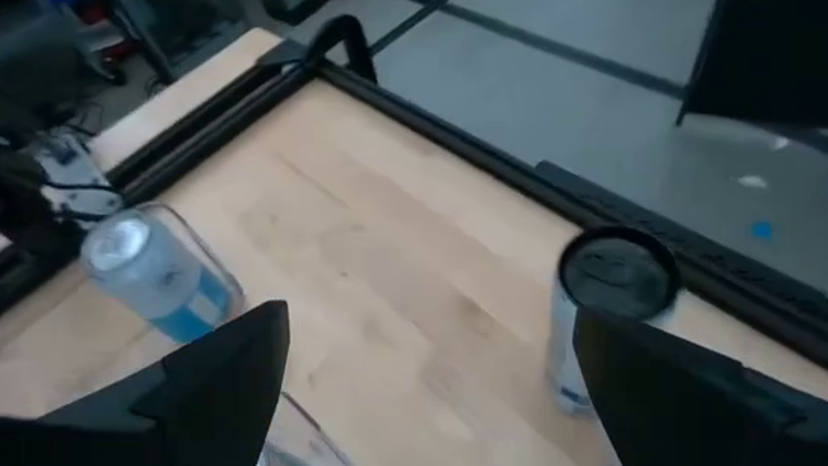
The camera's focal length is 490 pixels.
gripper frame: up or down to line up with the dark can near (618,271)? down
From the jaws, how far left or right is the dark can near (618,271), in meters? right: 0.098 meters
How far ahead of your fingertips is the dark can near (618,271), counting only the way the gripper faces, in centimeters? 11.3 centimeters
